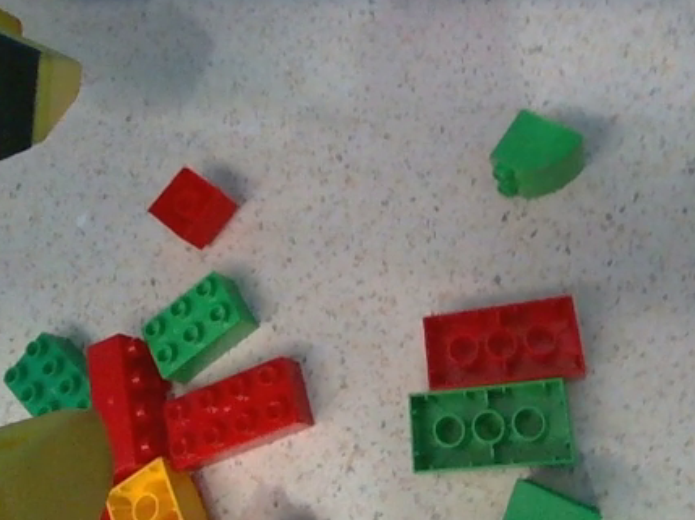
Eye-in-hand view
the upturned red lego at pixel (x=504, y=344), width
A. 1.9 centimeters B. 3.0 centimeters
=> B.
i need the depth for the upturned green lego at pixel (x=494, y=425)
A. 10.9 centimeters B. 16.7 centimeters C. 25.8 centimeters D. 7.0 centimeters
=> C.
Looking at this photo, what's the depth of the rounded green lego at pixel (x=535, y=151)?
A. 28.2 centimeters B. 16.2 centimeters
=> A.
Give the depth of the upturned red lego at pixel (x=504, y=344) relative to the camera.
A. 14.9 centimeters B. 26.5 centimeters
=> B.
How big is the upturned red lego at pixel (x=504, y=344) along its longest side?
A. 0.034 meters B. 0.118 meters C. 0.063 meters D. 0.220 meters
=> C.
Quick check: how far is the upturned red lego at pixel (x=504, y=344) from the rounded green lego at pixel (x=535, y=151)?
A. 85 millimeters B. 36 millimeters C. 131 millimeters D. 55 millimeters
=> A.
